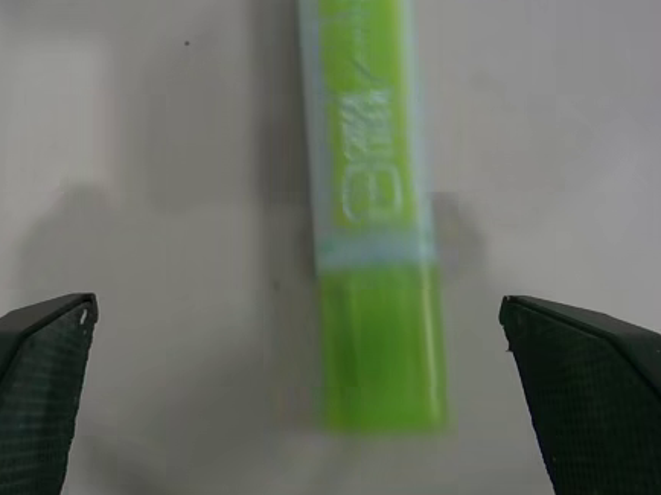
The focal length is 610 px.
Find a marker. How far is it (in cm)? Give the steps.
Pixel: (373, 265)
Endpoints: (310, 183), (426, 176)
Size in pixels = sqrt((426 - 310)**2 + (183 - 176)**2) = 116 px
Physical size ~ 2.2 cm
Depth = focal length * physical size / size in pixels = 610 * 2.2 / 116 = 11.6 cm
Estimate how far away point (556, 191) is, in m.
0.121
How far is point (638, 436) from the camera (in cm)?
6.9
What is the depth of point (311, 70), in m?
0.119
